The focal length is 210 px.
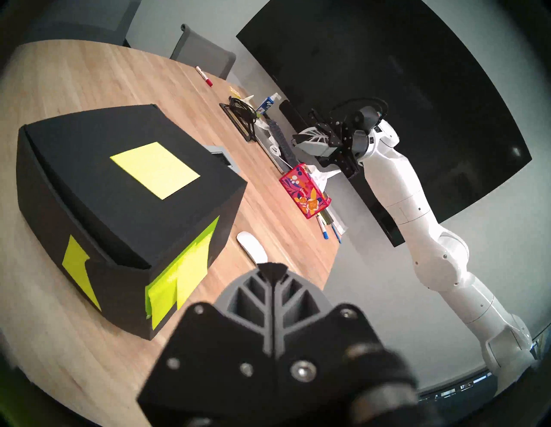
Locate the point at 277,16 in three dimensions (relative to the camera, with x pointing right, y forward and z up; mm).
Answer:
(23, 1078, 1171)

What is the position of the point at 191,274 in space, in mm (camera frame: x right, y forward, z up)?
(-104, 258, -80)

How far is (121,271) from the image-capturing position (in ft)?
0.508

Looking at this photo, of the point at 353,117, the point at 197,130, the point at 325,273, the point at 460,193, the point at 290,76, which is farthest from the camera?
the point at 290,76

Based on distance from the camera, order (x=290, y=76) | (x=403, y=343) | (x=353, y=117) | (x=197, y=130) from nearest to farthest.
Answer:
(x=353, y=117) → (x=197, y=130) → (x=290, y=76) → (x=403, y=343)

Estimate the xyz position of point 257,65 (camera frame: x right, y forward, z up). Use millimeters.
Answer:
(-110, 1339, 997)

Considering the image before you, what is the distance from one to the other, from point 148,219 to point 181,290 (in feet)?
0.344

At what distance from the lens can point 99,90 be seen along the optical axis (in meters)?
0.429

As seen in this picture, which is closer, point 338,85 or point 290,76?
point 338,85

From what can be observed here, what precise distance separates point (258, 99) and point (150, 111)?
4.151 ft

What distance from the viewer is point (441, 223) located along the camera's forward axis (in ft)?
3.674

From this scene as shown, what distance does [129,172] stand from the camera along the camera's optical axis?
20.4 cm

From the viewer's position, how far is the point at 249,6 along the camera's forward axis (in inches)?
48.88

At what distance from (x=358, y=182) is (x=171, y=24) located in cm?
204.9

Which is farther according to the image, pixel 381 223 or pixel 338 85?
pixel 381 223

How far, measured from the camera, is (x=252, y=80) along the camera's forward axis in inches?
54.42

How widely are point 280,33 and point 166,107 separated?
95.5 cm

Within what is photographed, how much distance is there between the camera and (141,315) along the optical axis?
0.192m

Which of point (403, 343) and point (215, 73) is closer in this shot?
point (215, 73)

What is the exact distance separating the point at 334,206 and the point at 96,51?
139.0 cm

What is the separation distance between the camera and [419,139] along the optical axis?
38.56 inches

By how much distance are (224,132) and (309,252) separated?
578 millimetres

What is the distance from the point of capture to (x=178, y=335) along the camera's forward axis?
2.47 inches
